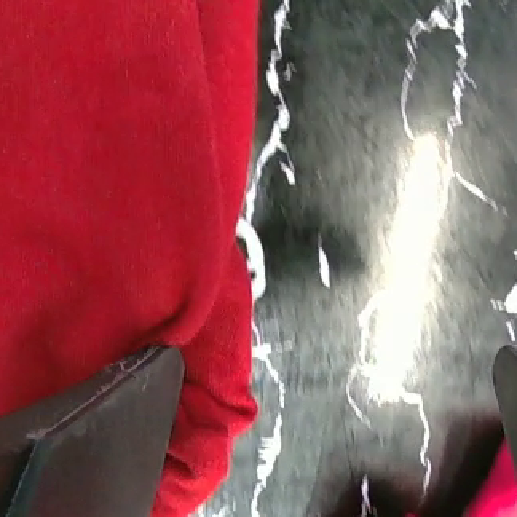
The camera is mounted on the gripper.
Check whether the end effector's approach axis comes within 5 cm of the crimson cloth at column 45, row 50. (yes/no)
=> no
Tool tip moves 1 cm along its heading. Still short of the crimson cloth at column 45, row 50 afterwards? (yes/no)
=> yes
